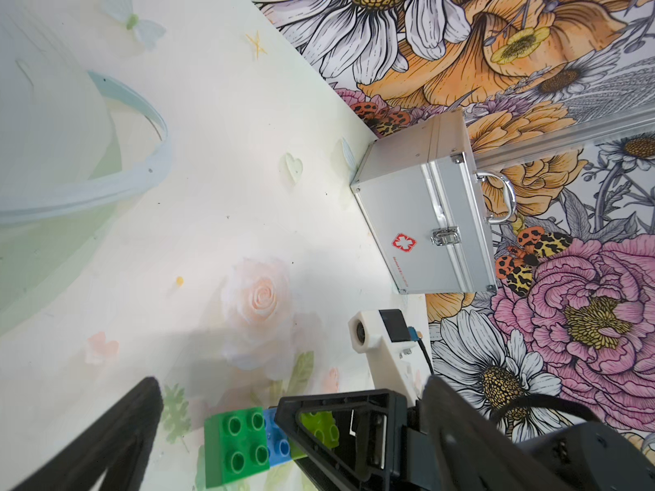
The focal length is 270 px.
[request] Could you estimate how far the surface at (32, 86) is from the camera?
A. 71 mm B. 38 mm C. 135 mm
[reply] C.
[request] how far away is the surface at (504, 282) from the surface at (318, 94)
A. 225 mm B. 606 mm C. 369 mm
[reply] B.
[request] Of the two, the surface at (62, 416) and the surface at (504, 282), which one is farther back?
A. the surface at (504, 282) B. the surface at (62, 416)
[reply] A.
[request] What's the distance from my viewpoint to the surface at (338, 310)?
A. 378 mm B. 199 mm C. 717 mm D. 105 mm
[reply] A.
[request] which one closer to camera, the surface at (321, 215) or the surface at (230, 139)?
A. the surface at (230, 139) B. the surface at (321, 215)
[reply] A.
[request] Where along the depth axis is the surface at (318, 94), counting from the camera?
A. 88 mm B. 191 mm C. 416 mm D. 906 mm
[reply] C.
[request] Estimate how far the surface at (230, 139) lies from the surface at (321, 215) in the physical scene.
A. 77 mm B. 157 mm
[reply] B.
